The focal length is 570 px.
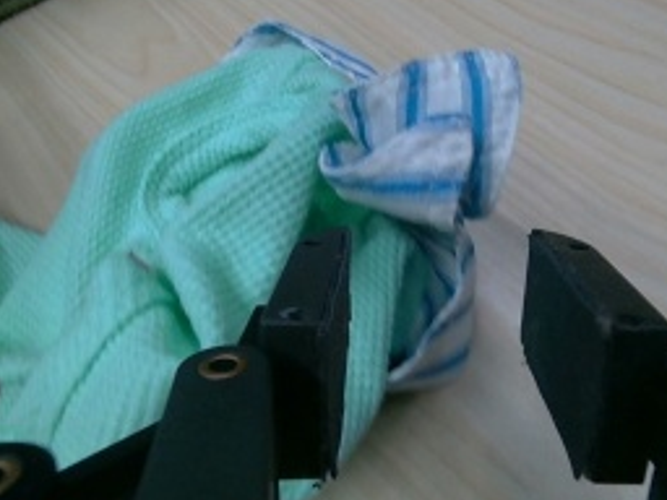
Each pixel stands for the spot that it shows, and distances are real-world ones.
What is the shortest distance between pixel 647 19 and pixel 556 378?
0.187m

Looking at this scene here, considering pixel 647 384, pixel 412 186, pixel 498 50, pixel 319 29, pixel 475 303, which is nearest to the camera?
pixel 647 384

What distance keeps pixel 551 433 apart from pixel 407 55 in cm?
15.2

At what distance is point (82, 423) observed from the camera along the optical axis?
11.8 centimetres

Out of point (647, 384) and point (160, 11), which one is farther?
point (160, 11)

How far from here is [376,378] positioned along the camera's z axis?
0.374ft

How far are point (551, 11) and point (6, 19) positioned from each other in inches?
10.42

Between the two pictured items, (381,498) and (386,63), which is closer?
(381,498)

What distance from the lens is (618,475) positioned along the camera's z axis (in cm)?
7.2

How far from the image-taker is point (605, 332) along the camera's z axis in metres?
0.067

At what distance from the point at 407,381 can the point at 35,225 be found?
15.3 centimetres

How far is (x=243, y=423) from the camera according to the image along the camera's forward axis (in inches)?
2.38

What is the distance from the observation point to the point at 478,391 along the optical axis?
0.148 m

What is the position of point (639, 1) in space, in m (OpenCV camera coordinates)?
(0.123, -0.100, 0.213)

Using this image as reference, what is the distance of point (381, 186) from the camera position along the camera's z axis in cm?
11.5

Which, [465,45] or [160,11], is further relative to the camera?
[160,11]

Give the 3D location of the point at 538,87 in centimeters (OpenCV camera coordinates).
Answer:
(7.5, -6.0, 20.0)

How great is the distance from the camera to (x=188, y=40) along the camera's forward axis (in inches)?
10.13

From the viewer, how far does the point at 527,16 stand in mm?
221

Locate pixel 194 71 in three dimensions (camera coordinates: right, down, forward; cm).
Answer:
(-5.9, -7.6, 24.4)

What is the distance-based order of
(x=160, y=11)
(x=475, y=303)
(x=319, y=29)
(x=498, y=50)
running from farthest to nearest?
1. (x=160, y=11)
2. (x=319, y=29)
3. (x=498, y=50)
4. (x=475, y=303)

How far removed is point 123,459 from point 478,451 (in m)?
0.100

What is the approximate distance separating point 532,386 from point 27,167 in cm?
20.6
